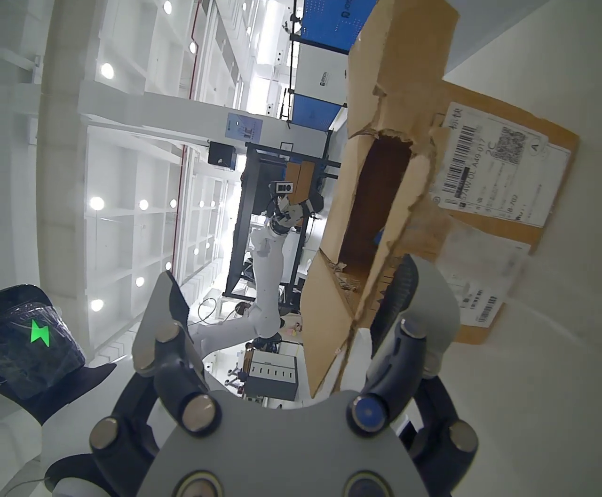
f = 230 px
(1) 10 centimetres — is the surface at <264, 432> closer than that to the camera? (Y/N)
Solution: Y
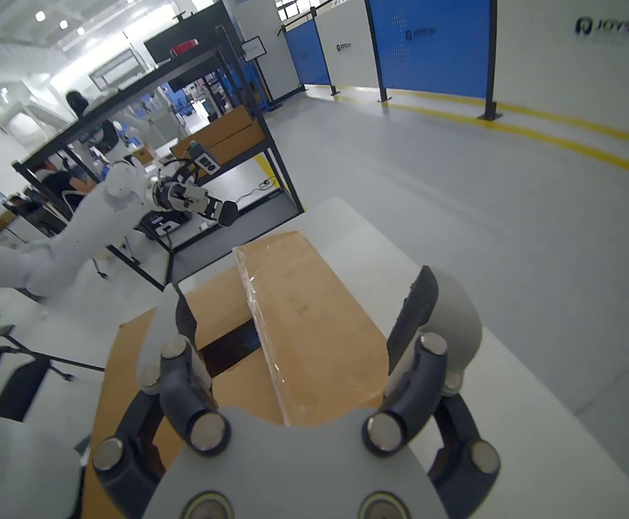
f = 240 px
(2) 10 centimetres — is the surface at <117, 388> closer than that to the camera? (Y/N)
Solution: N
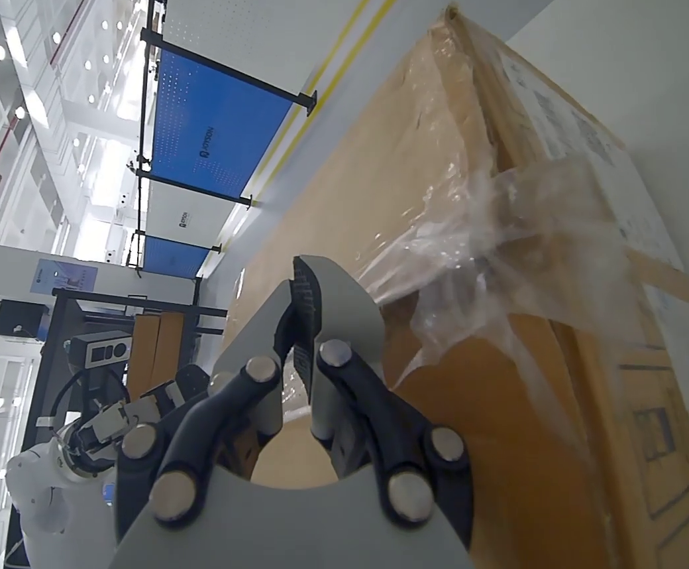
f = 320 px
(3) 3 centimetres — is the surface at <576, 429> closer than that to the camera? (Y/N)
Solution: N
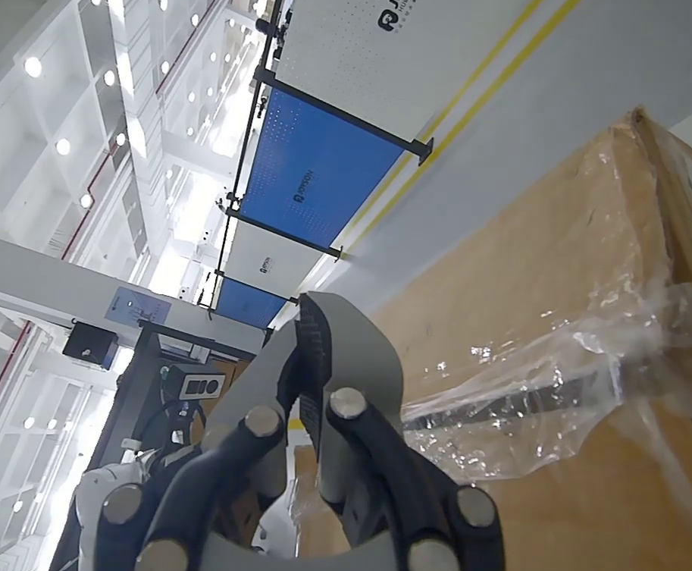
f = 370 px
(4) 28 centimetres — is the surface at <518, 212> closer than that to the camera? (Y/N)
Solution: Y
